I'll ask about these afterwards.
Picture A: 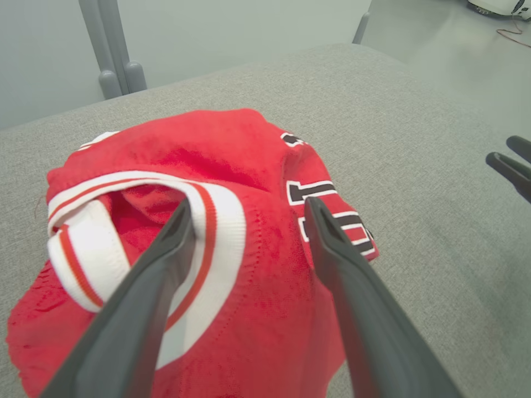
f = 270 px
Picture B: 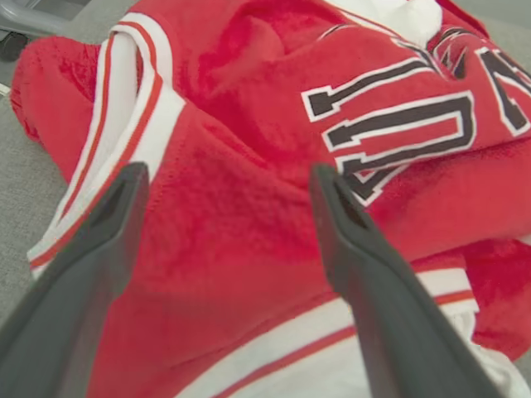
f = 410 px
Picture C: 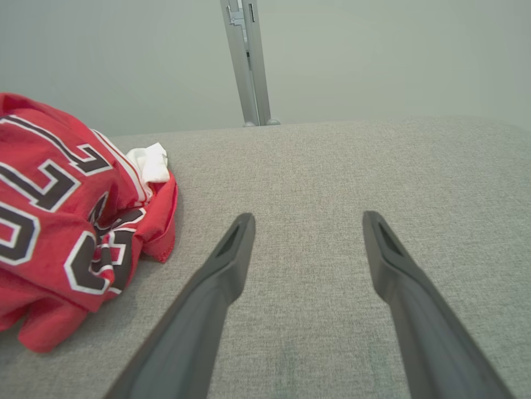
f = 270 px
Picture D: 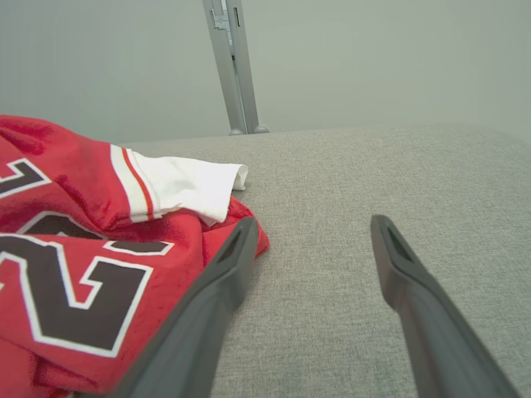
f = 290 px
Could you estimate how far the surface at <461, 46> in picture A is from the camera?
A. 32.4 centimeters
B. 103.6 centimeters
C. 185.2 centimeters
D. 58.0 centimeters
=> C
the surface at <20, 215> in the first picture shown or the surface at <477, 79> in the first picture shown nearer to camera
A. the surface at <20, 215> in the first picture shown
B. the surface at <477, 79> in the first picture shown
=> A
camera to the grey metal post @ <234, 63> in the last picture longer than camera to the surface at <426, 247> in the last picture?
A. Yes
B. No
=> A
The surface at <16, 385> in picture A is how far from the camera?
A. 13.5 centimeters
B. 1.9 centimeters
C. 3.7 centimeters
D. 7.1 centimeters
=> A
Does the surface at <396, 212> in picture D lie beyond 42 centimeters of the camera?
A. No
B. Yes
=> A
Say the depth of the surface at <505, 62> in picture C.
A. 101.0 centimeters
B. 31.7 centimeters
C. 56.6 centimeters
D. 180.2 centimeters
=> C
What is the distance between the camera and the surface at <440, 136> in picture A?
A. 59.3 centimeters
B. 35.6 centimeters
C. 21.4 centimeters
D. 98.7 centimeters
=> B
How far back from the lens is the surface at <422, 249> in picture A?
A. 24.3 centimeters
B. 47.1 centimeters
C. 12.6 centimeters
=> A
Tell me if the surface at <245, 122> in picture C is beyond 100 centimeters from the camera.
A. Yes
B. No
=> B
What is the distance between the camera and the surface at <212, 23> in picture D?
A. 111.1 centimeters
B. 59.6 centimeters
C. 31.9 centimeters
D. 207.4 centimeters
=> B
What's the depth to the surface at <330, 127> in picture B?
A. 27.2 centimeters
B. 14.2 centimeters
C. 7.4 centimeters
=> B
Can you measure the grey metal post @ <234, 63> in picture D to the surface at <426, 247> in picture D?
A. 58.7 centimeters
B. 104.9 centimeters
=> A
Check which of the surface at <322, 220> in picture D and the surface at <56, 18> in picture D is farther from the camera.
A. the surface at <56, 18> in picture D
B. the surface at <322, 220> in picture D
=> A
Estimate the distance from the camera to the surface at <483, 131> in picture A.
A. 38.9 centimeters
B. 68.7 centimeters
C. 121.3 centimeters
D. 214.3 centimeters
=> A
